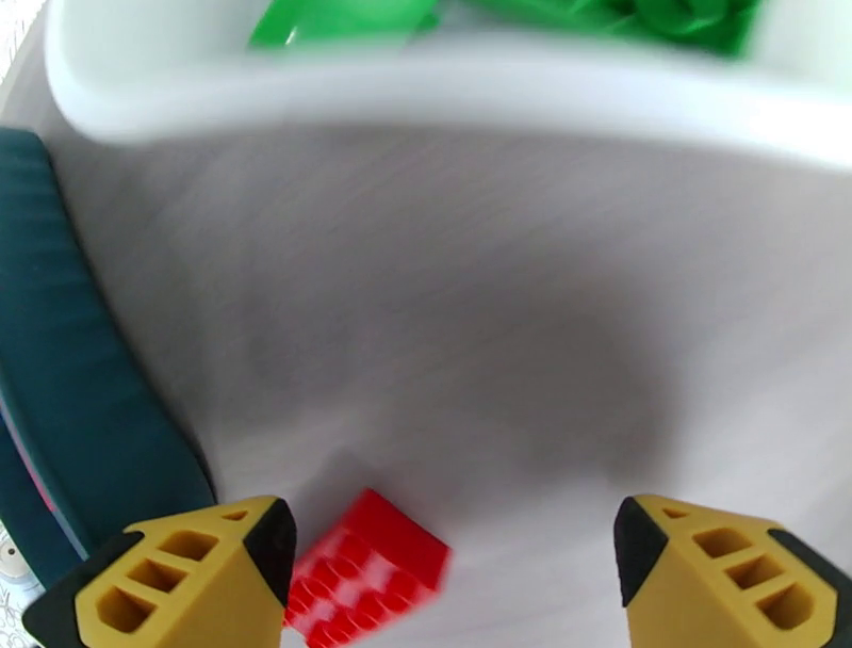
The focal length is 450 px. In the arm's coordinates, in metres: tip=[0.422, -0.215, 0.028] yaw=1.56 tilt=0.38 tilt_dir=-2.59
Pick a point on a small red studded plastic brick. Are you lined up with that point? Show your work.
Small red studded plastic brick: pixel (367, 581)
Where the gripper would land: (461, 499)
Offset right in the picture ≈ -0.020 m
Offset up in the picture ≈ -0.019 m
Picture right, in the arm's axes = (cos(yaw), sin(yaw)) = (cos(1.56), sin(1.56)) = (0.011, 1.000)
Picture up, in the arm's axes = (-sin(yaw), cos(yaw)) = (-1.000, 0.011)
Move = offset right × picture right + offset up × picture up = -0.020 × (0.011, 1.000) + (-0.019) × (-1.000, 0.011) = (0.019, -0.020) m
New position = tip + move = (0.422, -0.215) + (0.019, -0.020) = (0.441, -0.235) m
Length of the move = √(0.019² + (-0.020)²) = 0.028 m
Lined up (within 0.02 m)? 0.028 ≥ 0.02, so no
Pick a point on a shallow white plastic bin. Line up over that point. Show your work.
Shallow white plastic bin: pixel (427, 90)
Where the gripper would land: (461, 499)
Offset right in the picture ≈ -0.008 m
Offset up in the picture ≈ 0.095 m
Picture right, in the arm's axes = (cos(yaw), sin(yaw)) = (cos(1.56), sin(1.56)) = (0.011, 1.000)
Picture up, in the arm's axes = (-sin(yaw), cos(yaw)) = (-1.000, 0.011)
Move = offset right × picture right + offset up × picture up = -0.008 × (0.011, 1.000) + 0.095 × (-1.000, 0.011) = (-0.095, -0.007) m
New position = tip + move = (0.422, -0.215) + (-0.095, -0.007) = (0.327, -0.222) m
Length of the move = √((-0.095)² + (-0.007)²) = 0.095 m
Lined up before moving (within 0.02 m)? 0.095 ≥ 0.02, so no
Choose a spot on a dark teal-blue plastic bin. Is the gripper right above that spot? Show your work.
Dark teal-blue plastic bin: pixel (74, 385)
Where the gripper would land: (461, 499)
Offset right in the picture ≈ -0.104 m
Offset up in the picture ≈ 0.027 m
Picture right, in the arm's axes = (cos(yaw), sin(yaw)) = (cos(1.56), sin(1.56)) = (0.011, 1.000)
Picture up, in the arm's axes = (-sin(yaw), cos(yaw)) = (-1.000, 0.011)
Move = offset right × picture right + offset up × picture up = -0.104 × (0.011, 1.000) + 0.027 × (-1.000, 0.011) = (-0.028, -0.104) m
New position = tip + move = (0.422, -0.215) + (-0.028, -0.104) = (0.394, -0.319) m
Length of the move = √((-0.028)² + (-0.104)²) = 0.108 m
Lined up (within 0.02 m)? 0.108 ≥ 0.02, so no
